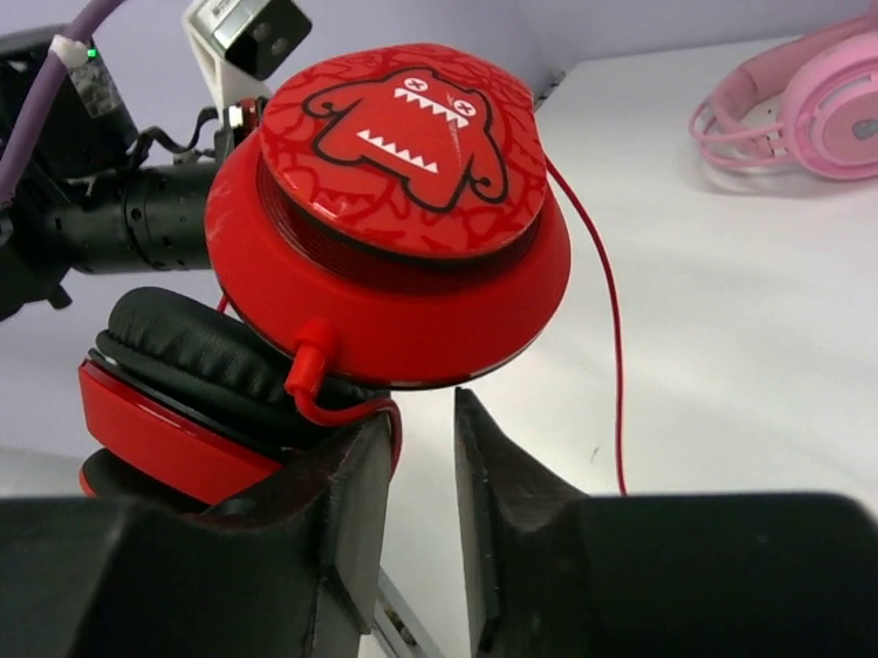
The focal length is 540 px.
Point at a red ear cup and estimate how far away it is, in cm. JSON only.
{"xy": [386, 211], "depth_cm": 10.7}
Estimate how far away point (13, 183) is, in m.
0.243
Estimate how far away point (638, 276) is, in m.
0.503
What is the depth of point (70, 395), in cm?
65.3
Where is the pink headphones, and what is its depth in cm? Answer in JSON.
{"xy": [825, 74], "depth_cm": 38.4}
